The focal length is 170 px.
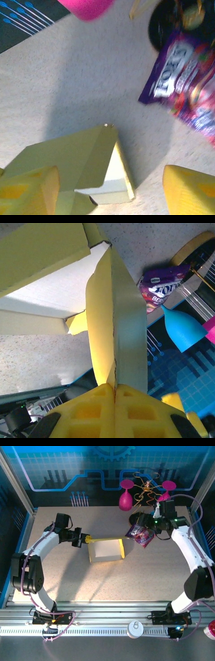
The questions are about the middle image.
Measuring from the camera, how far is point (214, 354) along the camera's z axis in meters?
0.738

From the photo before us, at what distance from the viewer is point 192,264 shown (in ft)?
1.300

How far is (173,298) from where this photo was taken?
2.116ft

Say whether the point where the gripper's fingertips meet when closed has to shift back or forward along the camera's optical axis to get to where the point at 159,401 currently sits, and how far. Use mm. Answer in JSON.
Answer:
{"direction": "back", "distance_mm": 23}

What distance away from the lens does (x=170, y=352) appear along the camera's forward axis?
30.75 inches

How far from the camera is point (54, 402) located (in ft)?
2.769

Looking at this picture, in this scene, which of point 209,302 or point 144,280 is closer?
point 144,280

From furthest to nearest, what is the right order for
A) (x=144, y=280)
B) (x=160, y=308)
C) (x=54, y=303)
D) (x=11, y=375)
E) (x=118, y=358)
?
(x=160, y=308), (x=11, y=375), (x=144, y=280), (x=54, y=303), (x=118, y=358)

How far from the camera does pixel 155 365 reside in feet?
2.569

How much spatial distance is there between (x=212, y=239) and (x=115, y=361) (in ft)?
1.317

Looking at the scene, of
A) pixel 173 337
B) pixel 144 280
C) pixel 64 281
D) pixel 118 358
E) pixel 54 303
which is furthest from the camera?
pixel 173 337

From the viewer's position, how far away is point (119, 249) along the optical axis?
0.795 ft

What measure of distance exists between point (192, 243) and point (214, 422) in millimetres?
365

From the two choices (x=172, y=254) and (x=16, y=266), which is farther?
(x=172, y=254)

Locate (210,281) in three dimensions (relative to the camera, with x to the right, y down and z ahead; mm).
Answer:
(387, -183, 639)

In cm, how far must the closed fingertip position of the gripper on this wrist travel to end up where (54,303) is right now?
15.9

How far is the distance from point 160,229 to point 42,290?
20.0 cm

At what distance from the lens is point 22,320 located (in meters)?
0.216

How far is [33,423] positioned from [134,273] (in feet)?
1.688

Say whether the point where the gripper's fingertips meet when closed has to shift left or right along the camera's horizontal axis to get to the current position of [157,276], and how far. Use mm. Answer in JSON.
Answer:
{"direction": "right", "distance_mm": 96}

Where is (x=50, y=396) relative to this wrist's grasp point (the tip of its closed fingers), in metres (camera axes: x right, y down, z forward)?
(-0.249, 0.250, 0.661)

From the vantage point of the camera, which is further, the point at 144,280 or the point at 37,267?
the point at 144,280

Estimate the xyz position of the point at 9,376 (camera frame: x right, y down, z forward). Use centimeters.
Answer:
(-20.3, 9.5, 36.3)

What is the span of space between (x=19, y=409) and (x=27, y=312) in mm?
429

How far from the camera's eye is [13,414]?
1.676ft

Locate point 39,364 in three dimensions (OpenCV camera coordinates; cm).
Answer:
(-15.6, 7.8, 40.5)

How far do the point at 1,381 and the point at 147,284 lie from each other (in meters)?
0.356
